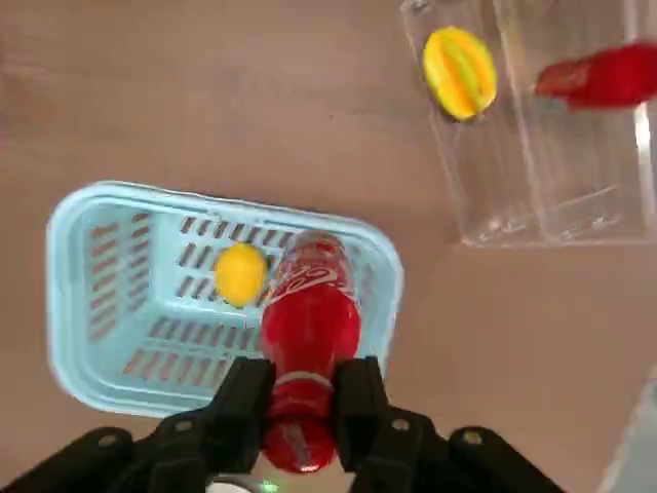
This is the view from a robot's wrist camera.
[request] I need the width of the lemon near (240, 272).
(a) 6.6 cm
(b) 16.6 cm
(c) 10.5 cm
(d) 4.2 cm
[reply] a
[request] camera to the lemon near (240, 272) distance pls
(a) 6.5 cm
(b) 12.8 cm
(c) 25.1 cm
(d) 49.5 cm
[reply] d
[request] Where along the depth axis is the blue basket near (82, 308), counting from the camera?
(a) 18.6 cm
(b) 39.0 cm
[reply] b
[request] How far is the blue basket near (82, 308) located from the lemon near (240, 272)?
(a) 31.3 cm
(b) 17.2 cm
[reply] b
